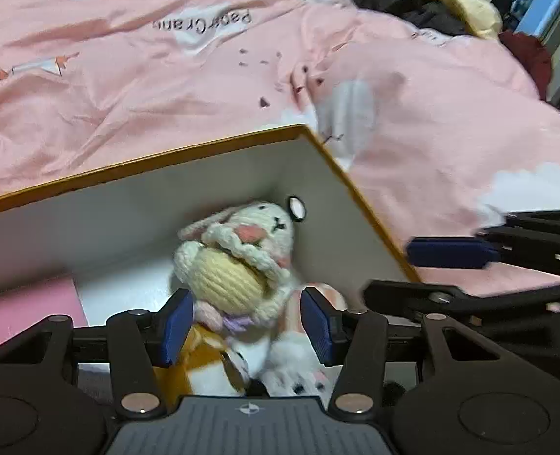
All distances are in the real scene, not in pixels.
d(the spot at pixel (356, 386), the spot at pixel (72, 119)): 34.2 cm
d(the spot at pixel (480, 195), the spot at pixel (340, 200)): 13.1 cm
d(the spot at pixel (268, 218), the spot at pixel (56, 26)): 41.1 cm
the spot at pixel (356, 386) distance to camera: 6.8 cm
depth reading for the spot at pixel (411, 18): 68.9 cm
the spot at pixel (480, 195) distance to camera: 27.6 cm
